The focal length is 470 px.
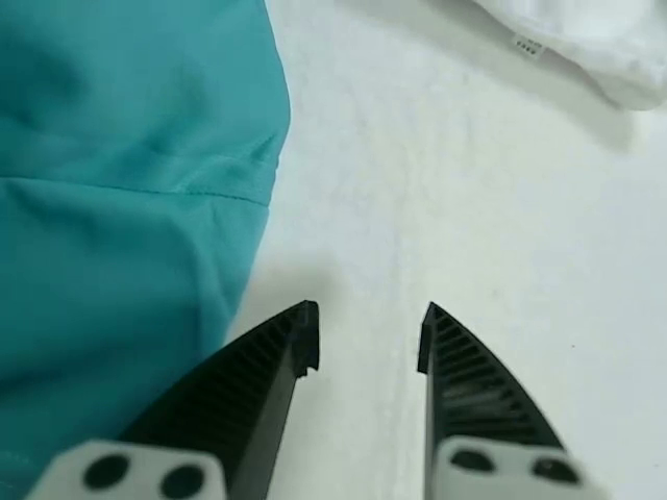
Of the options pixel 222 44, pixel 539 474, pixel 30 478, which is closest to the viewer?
pixel 539 474

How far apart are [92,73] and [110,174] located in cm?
2.8

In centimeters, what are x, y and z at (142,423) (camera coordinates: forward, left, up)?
(8.6, 3.7, -3.2)

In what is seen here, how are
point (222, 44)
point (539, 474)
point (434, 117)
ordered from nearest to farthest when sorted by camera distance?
point (539, 474) → point (222, 44) → point (434, 117)

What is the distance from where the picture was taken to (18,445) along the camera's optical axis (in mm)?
122

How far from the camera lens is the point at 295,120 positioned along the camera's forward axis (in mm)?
161

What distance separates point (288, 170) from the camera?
0.157 meters

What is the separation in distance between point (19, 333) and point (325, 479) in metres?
0.095

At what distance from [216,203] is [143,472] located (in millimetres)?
89

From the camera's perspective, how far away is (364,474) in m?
0.147

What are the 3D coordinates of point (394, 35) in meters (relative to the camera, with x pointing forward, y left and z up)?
(0.178, -0.019, 0.081)

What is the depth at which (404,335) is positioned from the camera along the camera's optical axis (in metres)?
0.159

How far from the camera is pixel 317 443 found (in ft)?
0.475

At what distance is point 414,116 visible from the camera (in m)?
0.175

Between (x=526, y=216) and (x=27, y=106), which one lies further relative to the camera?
(x=526, y=216)

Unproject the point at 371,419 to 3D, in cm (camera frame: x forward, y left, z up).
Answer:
(15.1, -0.9, -5.4)

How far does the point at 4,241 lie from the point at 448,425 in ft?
0.404

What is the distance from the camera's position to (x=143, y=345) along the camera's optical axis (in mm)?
134

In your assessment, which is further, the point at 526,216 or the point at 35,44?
the point at 526,216

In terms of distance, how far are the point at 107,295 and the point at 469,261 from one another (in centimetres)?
11.9

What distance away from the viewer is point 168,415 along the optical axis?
0.088m

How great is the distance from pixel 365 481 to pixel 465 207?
100 millimetres

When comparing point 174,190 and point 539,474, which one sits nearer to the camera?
point 539,474
